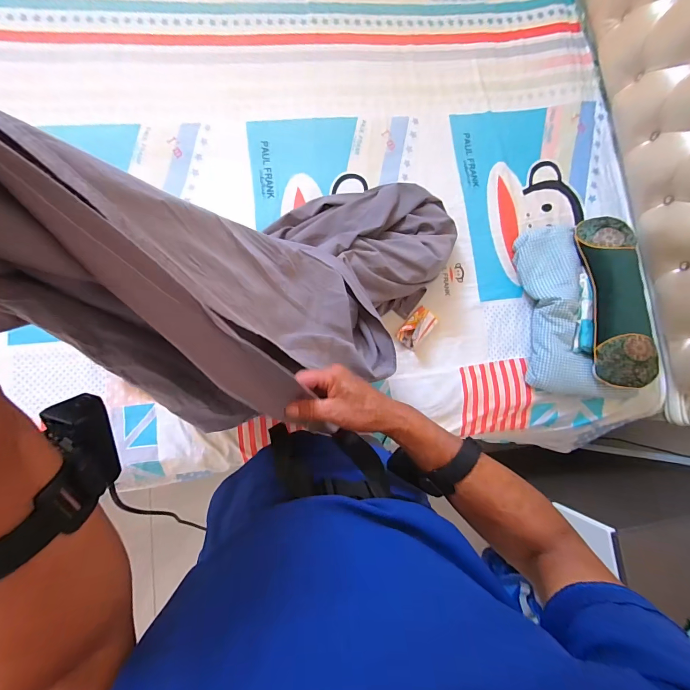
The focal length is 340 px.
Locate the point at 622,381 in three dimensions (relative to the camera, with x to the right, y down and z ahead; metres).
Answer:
(0.693, 0.091, 0.854)

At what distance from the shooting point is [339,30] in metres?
1.009

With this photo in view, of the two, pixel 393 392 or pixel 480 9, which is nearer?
pixel 393 392

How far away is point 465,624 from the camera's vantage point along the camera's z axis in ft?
0.754

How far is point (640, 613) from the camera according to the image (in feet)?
0.797

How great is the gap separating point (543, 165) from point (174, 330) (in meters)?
1.181

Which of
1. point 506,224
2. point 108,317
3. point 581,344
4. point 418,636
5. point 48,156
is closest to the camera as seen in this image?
point 48,156

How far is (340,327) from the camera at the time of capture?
1.960 ft

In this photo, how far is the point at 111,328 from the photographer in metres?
0.271

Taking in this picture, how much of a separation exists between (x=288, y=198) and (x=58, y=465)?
2.832 feet

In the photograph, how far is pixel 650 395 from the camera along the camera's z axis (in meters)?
0.921

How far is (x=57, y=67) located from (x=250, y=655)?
1.389 metres

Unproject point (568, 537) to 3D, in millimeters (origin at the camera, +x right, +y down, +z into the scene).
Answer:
(220, 190, 336)

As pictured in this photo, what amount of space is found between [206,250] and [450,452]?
1.080 ft

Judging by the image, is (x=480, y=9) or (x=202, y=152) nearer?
(x=202, y=152)

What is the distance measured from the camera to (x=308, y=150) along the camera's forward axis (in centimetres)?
96.2

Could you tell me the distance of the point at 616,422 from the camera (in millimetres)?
972

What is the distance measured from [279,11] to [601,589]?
145.5 cm

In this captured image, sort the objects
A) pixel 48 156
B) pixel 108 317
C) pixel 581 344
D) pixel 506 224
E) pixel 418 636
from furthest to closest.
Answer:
pixel 506 224, pixel 581 344, pixel 108 317, pixel 418 636, pixel 48 156

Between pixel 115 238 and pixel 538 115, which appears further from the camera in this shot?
pixel 538 115

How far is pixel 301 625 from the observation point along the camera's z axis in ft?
0.784

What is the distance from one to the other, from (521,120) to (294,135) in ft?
2.265

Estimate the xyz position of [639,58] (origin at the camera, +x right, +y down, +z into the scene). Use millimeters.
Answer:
(768, -746, 890)
